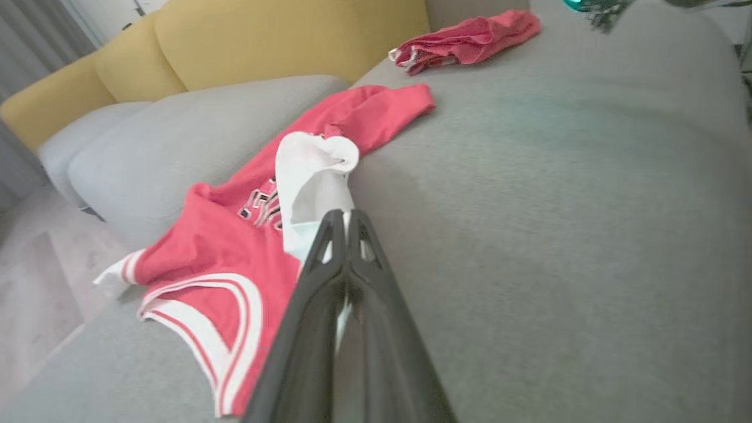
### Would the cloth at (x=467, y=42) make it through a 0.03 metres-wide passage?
No

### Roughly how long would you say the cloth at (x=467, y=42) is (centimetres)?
Looks like 21.6 centimetres.

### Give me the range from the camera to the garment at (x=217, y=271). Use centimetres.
It's about 28.7 centimetres away.

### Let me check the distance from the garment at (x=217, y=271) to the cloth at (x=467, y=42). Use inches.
15.6 inches or so.

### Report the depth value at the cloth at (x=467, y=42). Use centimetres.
42.0 centimetres, roughly.

